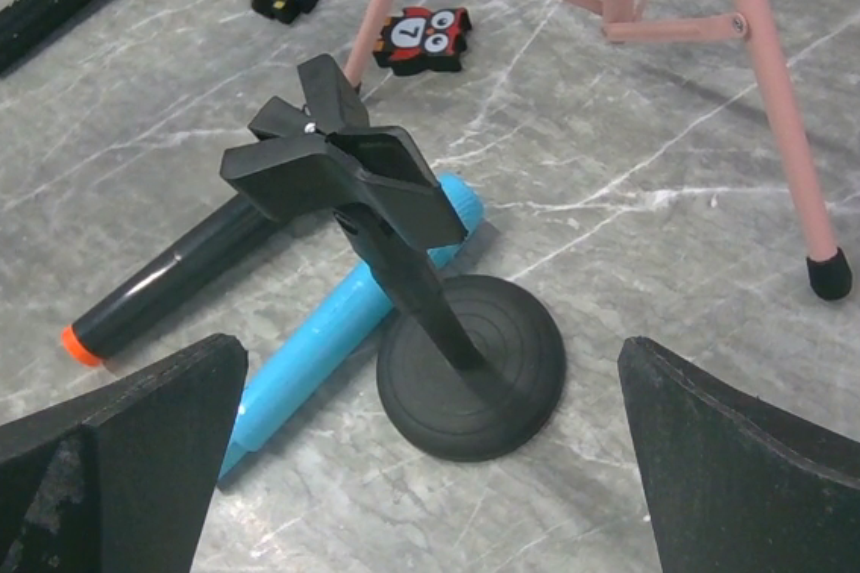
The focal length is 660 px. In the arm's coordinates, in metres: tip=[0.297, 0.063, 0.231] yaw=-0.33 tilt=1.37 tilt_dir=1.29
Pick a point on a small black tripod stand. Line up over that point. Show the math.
Small black tripod stand: pixel (473, 347)
Spot straight below the gripper: (547, 505)
Error right in the picture ~ -0.031 m
Error up in the picture ~ 0.079 m
Picture right, in the arm's axes = (cos(yaw), sin(yaw)) = (cos(-0.33), sin(-0.33)) = (0.946, -0.324)
Picture up, in the arm's axes = (-sin(yaw), cos(yaw)) = (0.324, 0.946)
Move = error right * picture right + error up * picture up = -0.031 * (0.946, -0.324) + 0.079 * (0.324, 0.946) = (-0.004, 0.085) m
Target = tip + move = (0.297, 0.063) + (-0.004, 0.085) = (0.293, 0.148) m
Length of the move = sqrt((-0.004)**2 + 0.085**2) = 0.085 m
Already lined up (within 0.02 m)? 0.085 >= 0.02, so no
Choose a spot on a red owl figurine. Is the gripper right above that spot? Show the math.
Red owl figurine: pixel (423, 37)
Spot straight below the gripper: (547, 505)
Error right in the picture ~ -0.068 m
Error up in the picture ~ 0.334 m
Picture right, in the arm's axes = (cos(yaw), sin(yaw)) = (cos(-0.33), sin(-0.33)) = (0.946, -0.324)
Picture up, in the arm's axes = (-sin(yaw), cos(yaw)) = (0.324, 0.946)
Move = error right * picture right + error up * picture up = -0.068 * (0.946, -0.324) + 0.334 * (0.324, 0.946) = (0.044, 0.338) m
Target = tip + move = (0.297, 0.063) + (0.044, 0.338) = (0.341, 0.401) m
Length of the move = sqrt(0.044**2 + 0.338**2) = 0.341 m
Lined up (within 0.02 m)? 0.341 >= 0.02, so no
